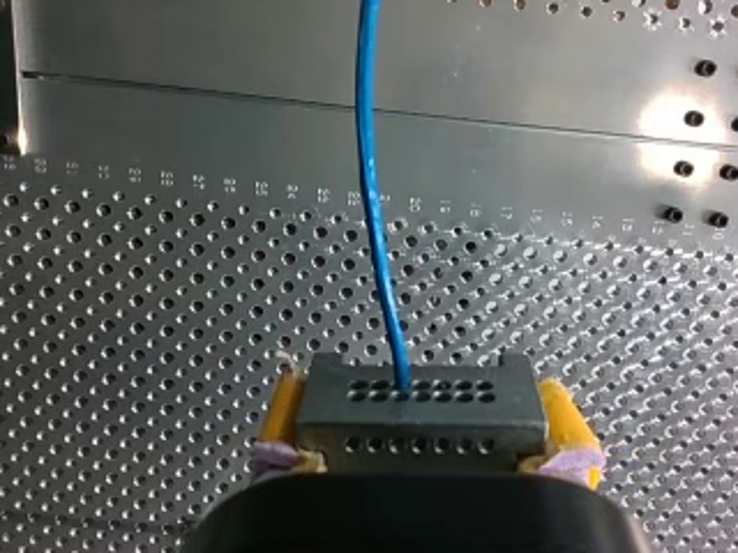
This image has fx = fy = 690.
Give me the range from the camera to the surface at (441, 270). 46.4 cm.
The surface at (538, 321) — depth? 46.7 cm.
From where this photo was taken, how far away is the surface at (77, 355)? 49.5 cm.
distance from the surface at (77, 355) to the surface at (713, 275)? 43.6 cm.
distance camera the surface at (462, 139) 43.6 cm.
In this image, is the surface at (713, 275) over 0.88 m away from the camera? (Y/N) N.
